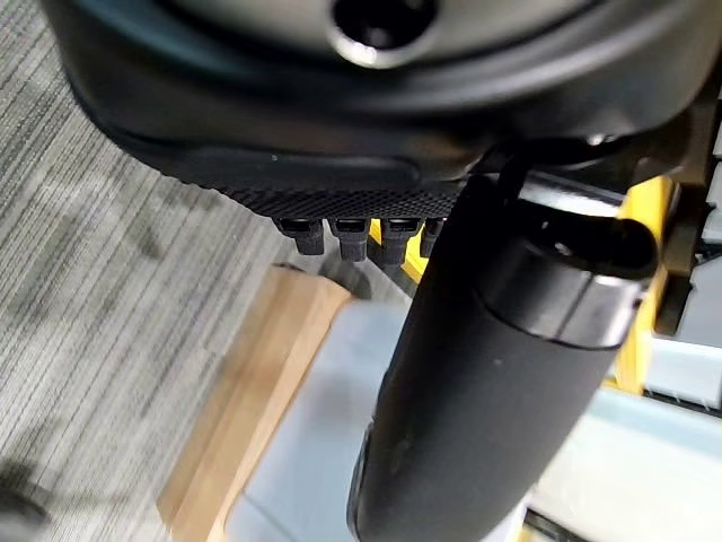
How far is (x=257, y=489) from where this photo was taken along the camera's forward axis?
514mm

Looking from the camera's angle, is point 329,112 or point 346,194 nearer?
point 329,112

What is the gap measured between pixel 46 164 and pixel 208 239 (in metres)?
0.224

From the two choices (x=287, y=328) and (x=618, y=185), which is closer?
(x=618, y=185)

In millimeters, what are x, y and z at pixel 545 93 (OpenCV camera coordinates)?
(21, -24, 43)

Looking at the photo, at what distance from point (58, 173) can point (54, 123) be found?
0.065m

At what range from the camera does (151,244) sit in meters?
0.546

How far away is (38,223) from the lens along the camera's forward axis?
1.497ft

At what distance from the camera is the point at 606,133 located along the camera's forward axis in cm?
4.7

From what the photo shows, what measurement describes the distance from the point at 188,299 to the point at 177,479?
31.7 centimetres

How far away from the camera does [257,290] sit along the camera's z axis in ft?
2.232

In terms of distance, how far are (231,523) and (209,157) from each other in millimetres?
623

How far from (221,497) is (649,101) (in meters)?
0.658

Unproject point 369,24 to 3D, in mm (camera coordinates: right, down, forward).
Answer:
(-1, -30, 39)

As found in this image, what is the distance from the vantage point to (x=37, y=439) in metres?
0.485

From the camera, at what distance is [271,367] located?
57.7 cm

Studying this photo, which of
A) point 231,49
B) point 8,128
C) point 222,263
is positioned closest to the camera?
point 231,49

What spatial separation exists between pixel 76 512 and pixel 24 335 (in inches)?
11.64

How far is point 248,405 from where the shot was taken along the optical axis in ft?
1.879

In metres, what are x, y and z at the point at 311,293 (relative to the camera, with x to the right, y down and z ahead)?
(-0.113, 0.015, 0.589)

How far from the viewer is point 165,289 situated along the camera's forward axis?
0.568 metres

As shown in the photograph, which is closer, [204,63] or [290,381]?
[204,63]

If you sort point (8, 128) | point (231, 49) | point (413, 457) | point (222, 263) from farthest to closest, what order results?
point (222, 263)
point (8, 128)
point (413, 457)
point (231, 49)
